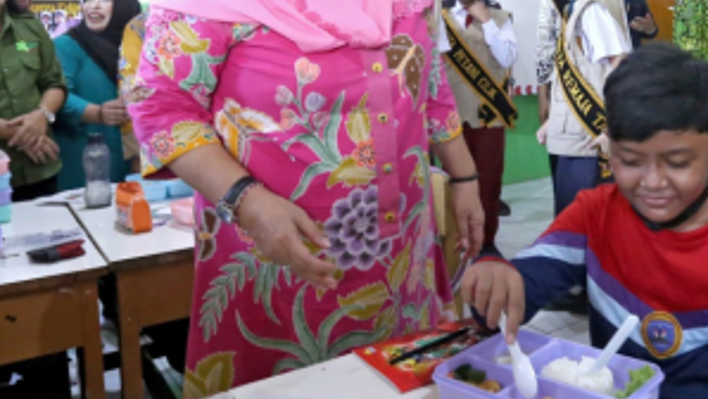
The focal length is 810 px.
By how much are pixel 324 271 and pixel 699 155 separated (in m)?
0.63

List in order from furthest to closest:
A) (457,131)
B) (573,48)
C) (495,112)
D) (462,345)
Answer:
(495,112), (573,48), (457,131), (462,345)

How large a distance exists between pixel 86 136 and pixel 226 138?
96.2 inches

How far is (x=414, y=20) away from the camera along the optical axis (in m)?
1.34

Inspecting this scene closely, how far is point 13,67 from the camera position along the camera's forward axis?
10.5ft

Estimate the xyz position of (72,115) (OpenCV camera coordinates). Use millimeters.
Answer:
(-1098, -349, 3464)

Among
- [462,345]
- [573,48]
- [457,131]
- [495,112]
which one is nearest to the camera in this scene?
[462,345]

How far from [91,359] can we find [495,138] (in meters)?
2.28

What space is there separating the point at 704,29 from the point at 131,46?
8.66 feet

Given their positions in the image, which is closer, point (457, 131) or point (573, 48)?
point (457, 131)

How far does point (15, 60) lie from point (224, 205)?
7.50 ft

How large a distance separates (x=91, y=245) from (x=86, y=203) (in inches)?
20.9

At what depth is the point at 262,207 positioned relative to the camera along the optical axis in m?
1.17

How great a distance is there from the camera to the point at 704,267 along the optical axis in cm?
124

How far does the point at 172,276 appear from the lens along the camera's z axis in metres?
2.13

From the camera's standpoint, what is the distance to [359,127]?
4.15 ft

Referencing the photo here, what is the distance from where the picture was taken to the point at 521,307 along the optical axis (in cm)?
118

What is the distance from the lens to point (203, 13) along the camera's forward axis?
1240 millimetres

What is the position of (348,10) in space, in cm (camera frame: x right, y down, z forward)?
(-1, -29, 125)

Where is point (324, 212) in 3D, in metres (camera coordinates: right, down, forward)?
(-0.04, 0.02, 1.28)

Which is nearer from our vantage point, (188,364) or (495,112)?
(188,364)

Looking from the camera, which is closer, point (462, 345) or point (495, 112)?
point (462, 345)

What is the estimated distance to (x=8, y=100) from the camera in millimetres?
3176
